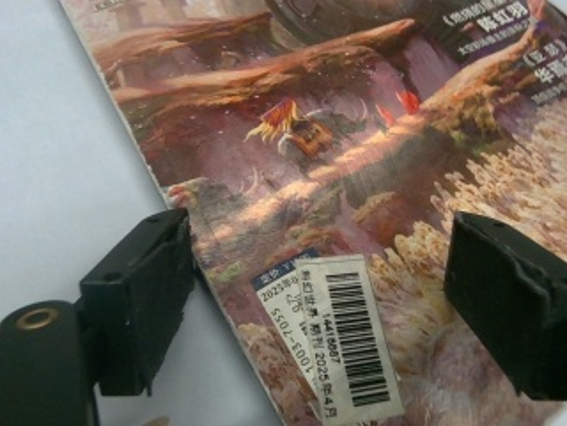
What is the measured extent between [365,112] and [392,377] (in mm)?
78

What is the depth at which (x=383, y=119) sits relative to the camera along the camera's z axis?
121 mm

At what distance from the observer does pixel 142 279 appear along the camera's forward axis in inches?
2.58

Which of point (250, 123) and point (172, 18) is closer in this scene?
point (250, 123)

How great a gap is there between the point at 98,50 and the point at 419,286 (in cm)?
13.4

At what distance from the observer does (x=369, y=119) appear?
0.395ft

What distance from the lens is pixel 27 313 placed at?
0.06 m

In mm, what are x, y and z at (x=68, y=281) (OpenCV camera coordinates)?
(-57, 18, 101)

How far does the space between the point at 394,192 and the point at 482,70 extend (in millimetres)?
83

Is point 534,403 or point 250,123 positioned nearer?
point 534,403

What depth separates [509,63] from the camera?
0.16 meters

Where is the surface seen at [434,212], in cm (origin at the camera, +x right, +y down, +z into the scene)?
(4.1, 0.0, 10.4)

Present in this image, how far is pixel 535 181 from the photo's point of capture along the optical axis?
0.13 metres

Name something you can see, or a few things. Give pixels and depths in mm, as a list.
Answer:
- barcode sticker (357,338): 87 mm

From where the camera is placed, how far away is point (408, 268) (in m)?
0.10

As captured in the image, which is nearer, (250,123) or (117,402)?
(117,402)

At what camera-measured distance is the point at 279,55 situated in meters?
0.13
